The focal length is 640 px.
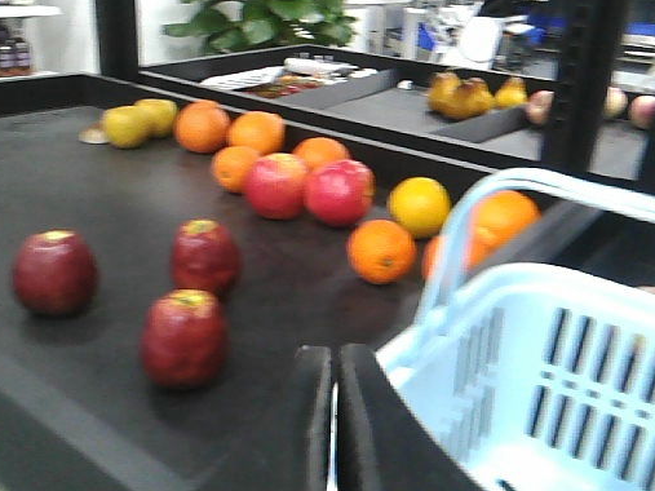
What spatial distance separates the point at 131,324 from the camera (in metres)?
0.630

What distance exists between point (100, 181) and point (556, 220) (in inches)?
26.77

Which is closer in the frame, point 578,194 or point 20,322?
point 578,194

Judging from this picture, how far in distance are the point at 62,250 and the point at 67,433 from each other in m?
0.262

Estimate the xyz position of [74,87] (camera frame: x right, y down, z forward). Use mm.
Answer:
(-571, -358, 1448)

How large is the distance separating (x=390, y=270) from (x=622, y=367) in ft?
1.021

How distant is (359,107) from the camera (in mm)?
1581

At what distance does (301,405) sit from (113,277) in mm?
671

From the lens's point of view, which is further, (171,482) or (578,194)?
(171,482)

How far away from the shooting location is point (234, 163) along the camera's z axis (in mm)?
966

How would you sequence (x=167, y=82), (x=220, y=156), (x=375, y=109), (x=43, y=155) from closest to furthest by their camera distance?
(x=220, y=156) < (x=43, y=155) < (x=167, y=82) < (x=375, y=109)

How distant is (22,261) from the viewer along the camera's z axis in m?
0.606

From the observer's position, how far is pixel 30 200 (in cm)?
91.9

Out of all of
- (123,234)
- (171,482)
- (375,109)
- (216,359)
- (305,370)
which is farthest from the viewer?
(375,109)

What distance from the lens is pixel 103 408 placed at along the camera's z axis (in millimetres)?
516

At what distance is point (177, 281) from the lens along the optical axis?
659 mm

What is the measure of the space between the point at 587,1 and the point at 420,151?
0.315 meters

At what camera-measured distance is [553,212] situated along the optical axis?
80.2cm

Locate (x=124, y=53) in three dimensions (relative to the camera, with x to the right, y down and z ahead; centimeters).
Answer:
(-46.1, -43.7, 145.5)

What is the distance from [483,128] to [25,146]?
0.895 m

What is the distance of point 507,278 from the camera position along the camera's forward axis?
17.31 inches

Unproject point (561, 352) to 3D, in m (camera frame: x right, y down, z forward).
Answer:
(0.165, 0.076, 0.455)

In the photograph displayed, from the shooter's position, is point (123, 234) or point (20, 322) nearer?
point (20, 322)
